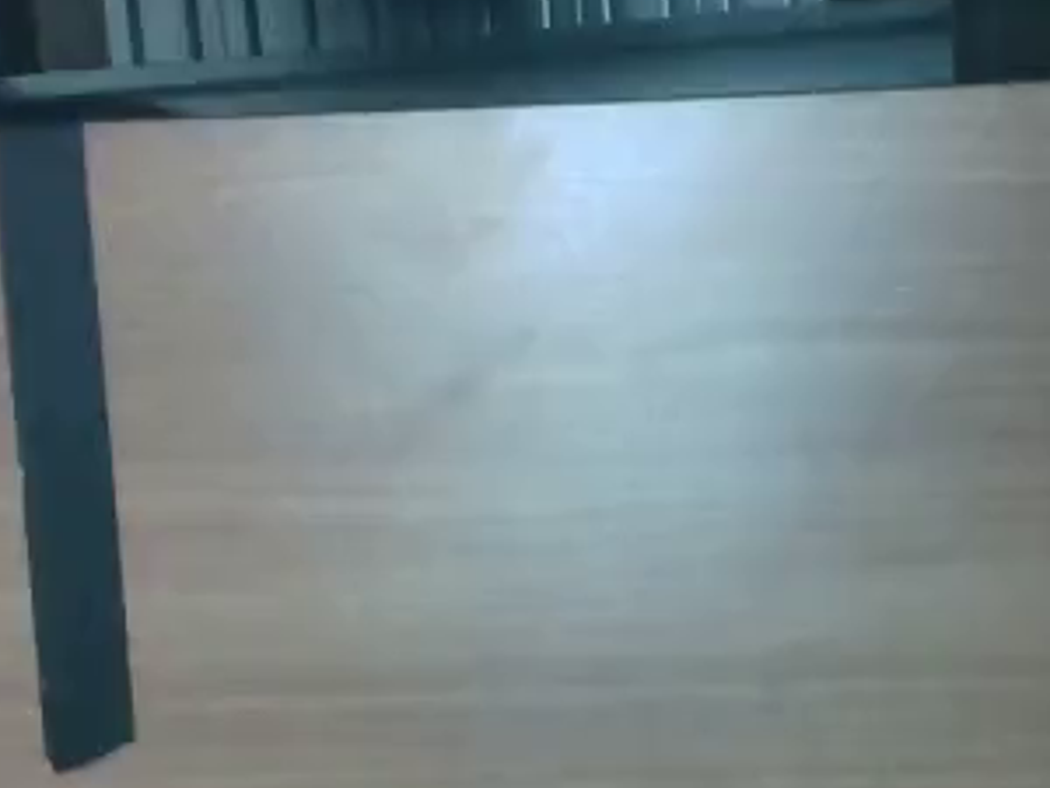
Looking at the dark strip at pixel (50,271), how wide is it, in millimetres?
23

